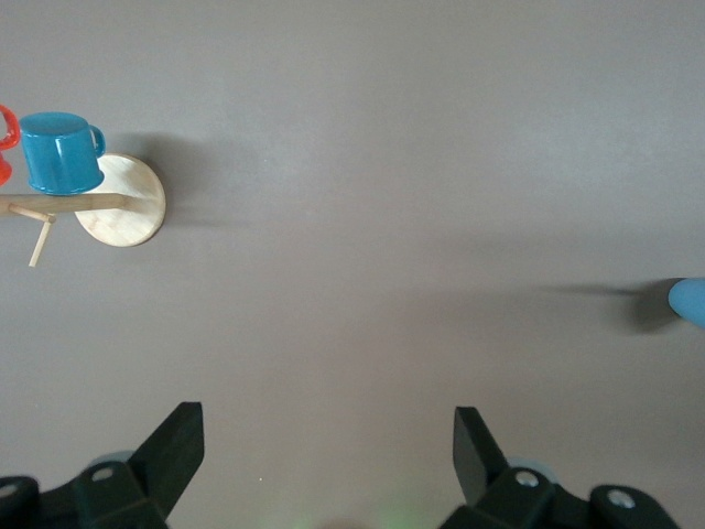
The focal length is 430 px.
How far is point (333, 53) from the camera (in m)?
0.57
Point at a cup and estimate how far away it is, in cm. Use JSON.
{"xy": [62, 148], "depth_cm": 45.2}
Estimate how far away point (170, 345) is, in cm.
65.8
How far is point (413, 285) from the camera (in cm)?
63.2
